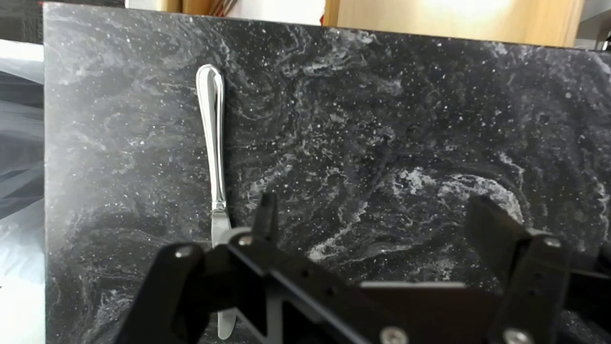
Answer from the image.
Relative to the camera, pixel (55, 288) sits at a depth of 0.332 m.
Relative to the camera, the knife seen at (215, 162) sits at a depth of 0.276 m.
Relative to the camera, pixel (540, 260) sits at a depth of 0.099 m.
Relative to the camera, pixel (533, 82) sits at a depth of 0.233 m.
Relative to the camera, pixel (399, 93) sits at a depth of 0.249 m.
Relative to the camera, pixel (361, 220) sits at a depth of 0.268 m.
